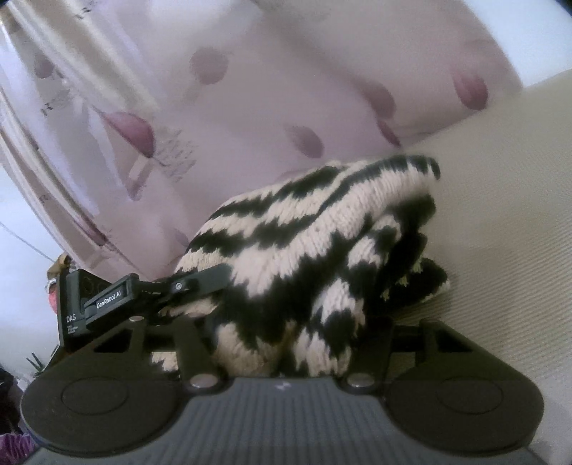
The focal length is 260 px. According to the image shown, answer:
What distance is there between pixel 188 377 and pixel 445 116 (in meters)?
0.42

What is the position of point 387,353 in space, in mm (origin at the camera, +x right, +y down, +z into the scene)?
(32, 31, 67)

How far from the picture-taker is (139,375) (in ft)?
0.18

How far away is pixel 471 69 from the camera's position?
223mm

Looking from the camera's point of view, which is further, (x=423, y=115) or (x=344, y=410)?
(x=423, y=115)

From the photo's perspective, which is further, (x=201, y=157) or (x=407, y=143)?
(x=201, y=157)

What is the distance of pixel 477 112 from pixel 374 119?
0.16 m

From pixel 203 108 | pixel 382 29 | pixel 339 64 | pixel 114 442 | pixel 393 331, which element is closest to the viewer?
pixel 114 442

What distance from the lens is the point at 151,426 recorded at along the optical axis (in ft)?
0.14

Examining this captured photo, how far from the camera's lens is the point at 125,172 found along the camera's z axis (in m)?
0.62

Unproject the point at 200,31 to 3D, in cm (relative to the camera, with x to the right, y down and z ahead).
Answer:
(-12.7, -35.6, 32.8)

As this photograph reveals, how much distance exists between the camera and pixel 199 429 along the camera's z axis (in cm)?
4.3

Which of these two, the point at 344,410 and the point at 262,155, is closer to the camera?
the point at 344,410

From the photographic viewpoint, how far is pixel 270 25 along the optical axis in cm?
30.0

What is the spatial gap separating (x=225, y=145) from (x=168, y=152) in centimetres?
13.3

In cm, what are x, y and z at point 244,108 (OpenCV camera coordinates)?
(-5.4, -22.8, 40.7)

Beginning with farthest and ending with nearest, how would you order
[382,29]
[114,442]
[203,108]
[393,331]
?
[203,108], [382,29], [393,331], [114,442]

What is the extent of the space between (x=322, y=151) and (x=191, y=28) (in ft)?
1.05

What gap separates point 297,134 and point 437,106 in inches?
8.98

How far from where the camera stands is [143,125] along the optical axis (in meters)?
0.46

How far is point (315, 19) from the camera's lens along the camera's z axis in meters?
0.28

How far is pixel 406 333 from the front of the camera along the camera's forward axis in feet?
0.26

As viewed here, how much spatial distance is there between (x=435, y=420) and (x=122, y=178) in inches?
30.50
